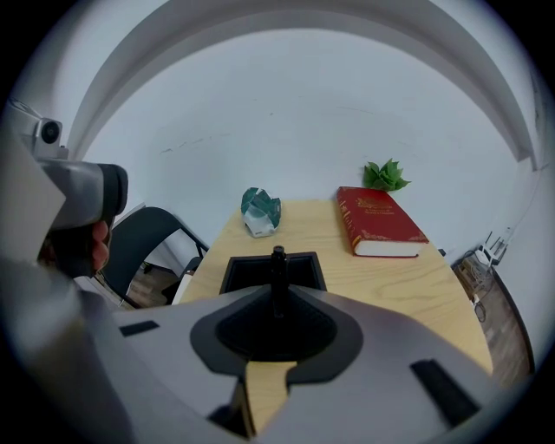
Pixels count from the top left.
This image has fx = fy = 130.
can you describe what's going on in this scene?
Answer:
a gripper is reaching over a light wooden table that has a few things on it, including a thick hardcover, a leafy green plant and a crumpled green and white item. there's a black tray or box near the gripper, a dark chair off to the left, and a plain white wall behind. part of another device with a hand on it shows at the left edge.
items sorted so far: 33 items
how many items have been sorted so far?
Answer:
33 items
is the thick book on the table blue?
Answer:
no, the thick book is red.
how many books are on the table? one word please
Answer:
one
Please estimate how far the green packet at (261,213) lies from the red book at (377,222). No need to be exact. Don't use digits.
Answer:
two hundred seventy-six millimetres
